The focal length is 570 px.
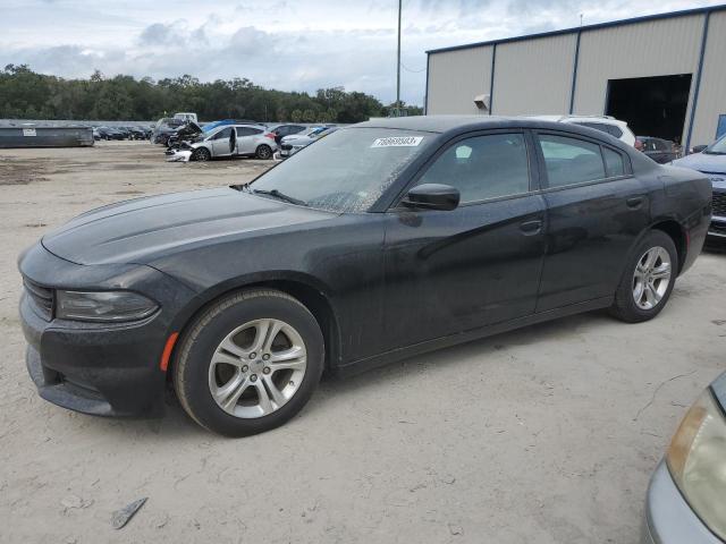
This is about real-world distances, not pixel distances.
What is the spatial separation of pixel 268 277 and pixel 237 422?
717 mm

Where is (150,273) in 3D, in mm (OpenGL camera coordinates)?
(-925, -7, -2496)

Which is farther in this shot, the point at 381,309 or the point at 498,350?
the point at 498,350

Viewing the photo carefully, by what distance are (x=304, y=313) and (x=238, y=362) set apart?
39cm

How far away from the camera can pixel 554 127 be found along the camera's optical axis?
3.89 m

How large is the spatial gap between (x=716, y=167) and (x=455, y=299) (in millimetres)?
5375

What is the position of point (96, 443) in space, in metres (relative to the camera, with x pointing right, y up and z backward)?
(-1.29, -0.83, -2.78)

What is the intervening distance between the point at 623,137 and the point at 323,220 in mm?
9095

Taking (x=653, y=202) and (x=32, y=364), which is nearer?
(x=32, y=364)

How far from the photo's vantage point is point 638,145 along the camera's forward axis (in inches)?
466

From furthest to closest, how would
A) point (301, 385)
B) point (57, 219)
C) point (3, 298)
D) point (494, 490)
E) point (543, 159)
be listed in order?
point (57, 219)
point (3, 298)
point (543, 159)
point (301, 385)
point (494, 490)

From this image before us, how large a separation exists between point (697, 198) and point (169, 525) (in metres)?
4.42

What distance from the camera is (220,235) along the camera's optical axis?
9.04 ft

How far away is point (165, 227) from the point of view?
2936 mm

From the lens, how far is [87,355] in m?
2.47

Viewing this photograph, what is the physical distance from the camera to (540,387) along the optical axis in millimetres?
3381

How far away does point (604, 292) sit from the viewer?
4113 mm

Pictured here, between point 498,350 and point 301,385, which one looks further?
point 498,350

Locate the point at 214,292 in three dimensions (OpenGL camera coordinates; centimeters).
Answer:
(-67, -9, -258)

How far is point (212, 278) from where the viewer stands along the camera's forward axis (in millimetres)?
2564

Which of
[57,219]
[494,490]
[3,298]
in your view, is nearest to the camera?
[494,490]

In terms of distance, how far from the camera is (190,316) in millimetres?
2555

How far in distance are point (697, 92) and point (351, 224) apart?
72.3 ft
